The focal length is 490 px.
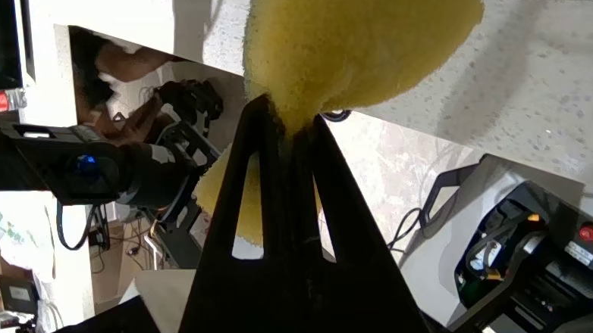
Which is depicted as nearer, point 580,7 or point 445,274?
point 580,7

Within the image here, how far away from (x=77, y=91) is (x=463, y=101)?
1.076m

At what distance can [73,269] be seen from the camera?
142.2cm

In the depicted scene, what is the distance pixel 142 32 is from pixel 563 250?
821 mm

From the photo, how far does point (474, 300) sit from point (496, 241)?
0.148 metres

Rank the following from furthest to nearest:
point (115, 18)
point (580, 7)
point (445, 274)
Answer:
point (445, 274), point (115, 18), point (580, 7)

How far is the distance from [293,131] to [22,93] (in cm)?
150.6

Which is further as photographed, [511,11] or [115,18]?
[115,18]

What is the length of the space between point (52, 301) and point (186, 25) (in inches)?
55.62

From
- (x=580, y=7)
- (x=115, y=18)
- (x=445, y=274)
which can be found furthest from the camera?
(x=445, y=274)

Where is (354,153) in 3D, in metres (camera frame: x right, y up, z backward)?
(0.176, 0.045, -1.587)

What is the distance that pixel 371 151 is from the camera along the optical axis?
1543 mm

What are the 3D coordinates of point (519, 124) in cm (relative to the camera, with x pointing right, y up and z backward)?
(13.2, 2.6, -31.0)

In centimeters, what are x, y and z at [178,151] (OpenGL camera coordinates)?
(-16.2, 2.0, -65.1)

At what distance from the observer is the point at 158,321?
30.1 cm

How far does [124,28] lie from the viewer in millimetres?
746

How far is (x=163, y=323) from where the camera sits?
0.300 m

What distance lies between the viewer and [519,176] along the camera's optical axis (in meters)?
0.966

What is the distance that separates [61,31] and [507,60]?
43.16 inches

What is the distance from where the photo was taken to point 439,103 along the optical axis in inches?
13.71

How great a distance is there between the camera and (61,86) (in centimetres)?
118.1

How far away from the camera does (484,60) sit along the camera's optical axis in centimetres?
31.6
